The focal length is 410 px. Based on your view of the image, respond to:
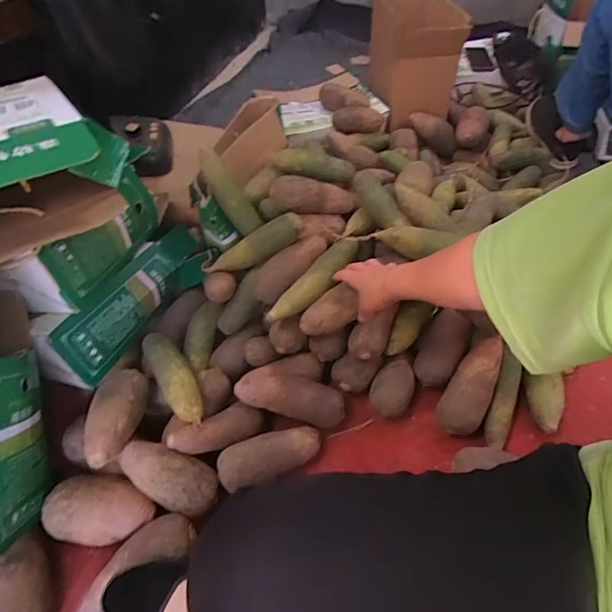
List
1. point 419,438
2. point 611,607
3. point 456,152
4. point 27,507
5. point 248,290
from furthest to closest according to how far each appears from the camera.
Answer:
point 456,152, point 248,290, point 419,438, point 27,507, point 611,607

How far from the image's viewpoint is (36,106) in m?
0.609

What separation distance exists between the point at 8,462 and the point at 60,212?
1.160 ft

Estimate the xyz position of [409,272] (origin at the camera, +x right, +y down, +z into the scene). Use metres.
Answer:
(0.132, -0.043, 0.518)

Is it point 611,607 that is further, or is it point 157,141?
point 157,141

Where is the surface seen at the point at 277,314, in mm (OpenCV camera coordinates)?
(-49, 14, 702)

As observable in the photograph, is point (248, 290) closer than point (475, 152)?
Yes

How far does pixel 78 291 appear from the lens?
666 mm

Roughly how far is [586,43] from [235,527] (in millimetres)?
1351

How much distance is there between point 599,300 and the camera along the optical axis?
0.751 ft

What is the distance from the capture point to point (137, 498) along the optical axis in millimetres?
609

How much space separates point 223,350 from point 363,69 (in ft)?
5.460

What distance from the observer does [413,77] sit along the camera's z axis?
1.228m

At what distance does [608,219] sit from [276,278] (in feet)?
1.859

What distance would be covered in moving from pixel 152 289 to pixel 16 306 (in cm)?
21.4

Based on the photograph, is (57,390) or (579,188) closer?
(579,188)

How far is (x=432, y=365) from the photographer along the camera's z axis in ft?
2.486

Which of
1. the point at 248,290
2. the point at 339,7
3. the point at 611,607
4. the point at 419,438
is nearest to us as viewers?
the point at 611,607

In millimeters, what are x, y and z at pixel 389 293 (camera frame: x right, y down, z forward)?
(112, -17, 546)

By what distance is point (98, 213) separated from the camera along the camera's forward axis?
1.879 ft

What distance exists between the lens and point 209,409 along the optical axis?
0.702 meters

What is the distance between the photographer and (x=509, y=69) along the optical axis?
1.419m

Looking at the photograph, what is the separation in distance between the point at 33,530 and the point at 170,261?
49.6 cm
